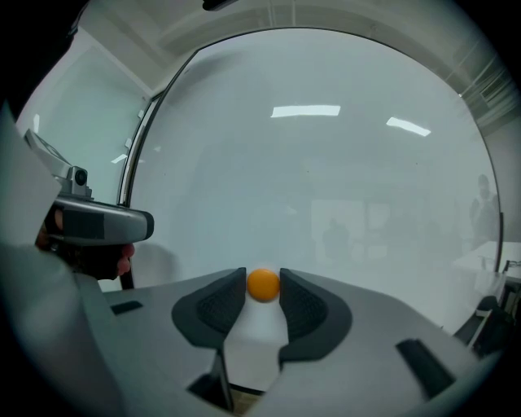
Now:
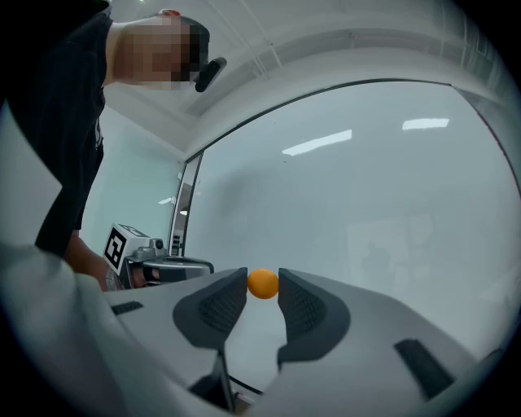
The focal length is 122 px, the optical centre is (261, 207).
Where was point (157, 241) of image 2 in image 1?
moved
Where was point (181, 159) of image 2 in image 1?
[147, 95]
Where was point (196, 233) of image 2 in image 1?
[168, 127]
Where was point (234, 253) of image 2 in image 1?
[270, 133]
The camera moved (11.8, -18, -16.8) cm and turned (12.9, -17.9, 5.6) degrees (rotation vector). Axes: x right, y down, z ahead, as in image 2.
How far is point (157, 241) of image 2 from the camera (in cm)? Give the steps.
Match in image 1: it moved, so can't triangulate
Depth ≈ 19.2 cm
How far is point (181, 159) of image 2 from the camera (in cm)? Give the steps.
Match in image 1: (147, 95)
Lens distortion: too large to triangulate
Depth ≈ 153.2 cm
